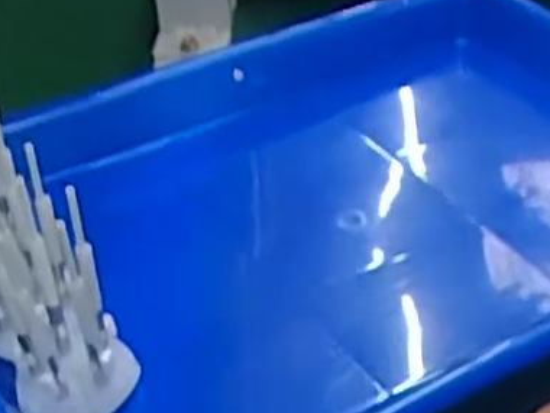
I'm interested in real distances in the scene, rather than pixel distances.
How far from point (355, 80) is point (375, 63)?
0.046 ft

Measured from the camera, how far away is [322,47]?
50.2 cm

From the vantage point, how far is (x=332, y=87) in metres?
0.511

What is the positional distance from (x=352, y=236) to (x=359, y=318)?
0.155 ft

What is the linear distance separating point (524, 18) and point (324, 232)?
18.8 centimetres

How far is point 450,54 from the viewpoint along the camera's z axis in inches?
21.09

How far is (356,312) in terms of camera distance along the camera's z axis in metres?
0.365

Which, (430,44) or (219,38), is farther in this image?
(219,38)

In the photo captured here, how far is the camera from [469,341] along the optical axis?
351 millimetres

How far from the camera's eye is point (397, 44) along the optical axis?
0.521m

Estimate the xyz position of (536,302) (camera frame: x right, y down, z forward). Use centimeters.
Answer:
(9.8, 3.5, 36.7)

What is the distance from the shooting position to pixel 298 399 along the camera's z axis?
1.096 feet

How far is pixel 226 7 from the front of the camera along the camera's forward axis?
0.576m

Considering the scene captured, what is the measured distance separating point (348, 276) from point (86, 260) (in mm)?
108

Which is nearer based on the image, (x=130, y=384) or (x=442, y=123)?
(x=130, y=384)

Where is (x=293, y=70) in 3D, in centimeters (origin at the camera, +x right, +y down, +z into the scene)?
(0.9, -6.6, 50.0)

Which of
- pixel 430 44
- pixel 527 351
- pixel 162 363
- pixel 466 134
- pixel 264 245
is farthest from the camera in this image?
pixel 430 44

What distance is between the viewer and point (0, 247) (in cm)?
34.9

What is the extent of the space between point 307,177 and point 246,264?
6.5 cm

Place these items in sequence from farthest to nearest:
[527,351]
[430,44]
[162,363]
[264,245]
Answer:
[430,44], [264,245], [162,363], [527,351]

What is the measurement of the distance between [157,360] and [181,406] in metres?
0.020

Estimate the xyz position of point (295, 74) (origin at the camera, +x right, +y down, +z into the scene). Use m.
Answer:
(0.011, -0.064, 0.500)
